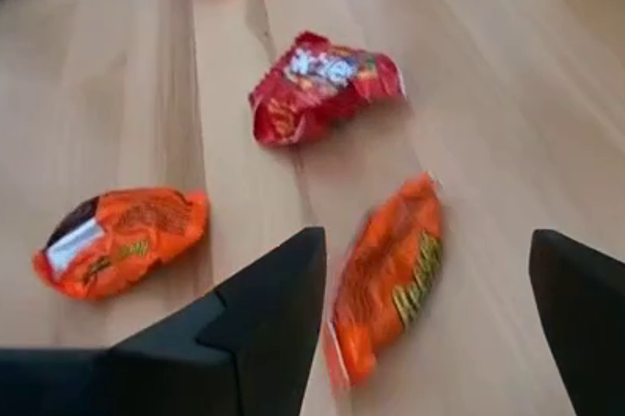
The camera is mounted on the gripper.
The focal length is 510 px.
- Distance of the red packet at (328, 79) from the lens, in millimeters? Number only.
= 223
- Distance of the orange packet at (396, 255) from the lens, in millimeters? Number only.
= 174
- Ignore everything else; how wide is the red packet at (328, 79), in millimeters? Number only.
= 65
